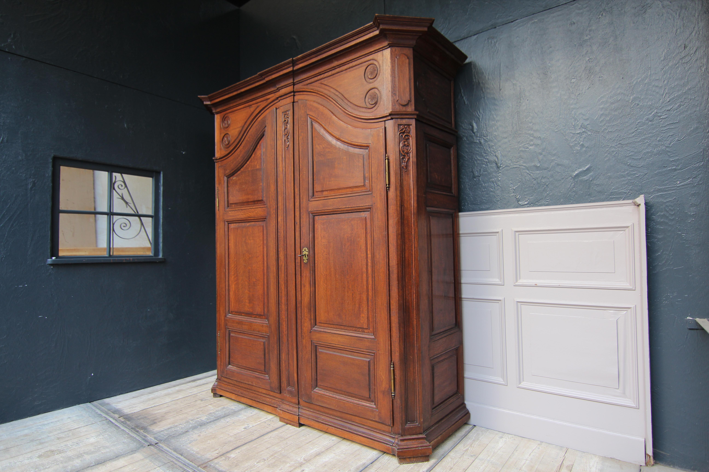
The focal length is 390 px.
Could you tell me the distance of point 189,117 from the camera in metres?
3.59

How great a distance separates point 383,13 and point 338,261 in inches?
79.7

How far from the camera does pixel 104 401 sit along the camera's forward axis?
116 inches

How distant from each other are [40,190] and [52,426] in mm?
1597

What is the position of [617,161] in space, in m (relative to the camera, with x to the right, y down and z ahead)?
(1.42, -0.40, 2.09)

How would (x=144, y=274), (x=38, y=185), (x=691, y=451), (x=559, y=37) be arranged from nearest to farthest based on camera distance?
(x=691, y=451) < (x=559, y=37) < (x=38, y=185) < (x=144, y=274)

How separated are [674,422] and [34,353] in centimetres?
390

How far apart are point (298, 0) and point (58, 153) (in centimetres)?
237

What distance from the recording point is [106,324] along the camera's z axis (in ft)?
9.94

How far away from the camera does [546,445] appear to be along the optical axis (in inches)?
86.0

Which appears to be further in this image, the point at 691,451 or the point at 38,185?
the point at 38,185

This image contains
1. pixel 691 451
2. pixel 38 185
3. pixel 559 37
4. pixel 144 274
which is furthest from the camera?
pixel 144 274

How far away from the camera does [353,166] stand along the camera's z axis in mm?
2271

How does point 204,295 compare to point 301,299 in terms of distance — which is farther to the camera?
point 204,295

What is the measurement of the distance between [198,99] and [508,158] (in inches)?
113

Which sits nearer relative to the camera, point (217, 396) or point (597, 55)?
point (597, 55)

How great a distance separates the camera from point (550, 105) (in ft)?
7.51

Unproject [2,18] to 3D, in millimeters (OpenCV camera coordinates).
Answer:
(-2373, -1464, 2615)

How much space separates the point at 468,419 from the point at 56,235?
124 inches

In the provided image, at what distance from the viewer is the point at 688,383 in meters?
1.93

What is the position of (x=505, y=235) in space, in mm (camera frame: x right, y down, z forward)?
(932, -5, 2395)

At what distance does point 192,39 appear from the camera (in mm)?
3650

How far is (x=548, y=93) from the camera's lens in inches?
90.4
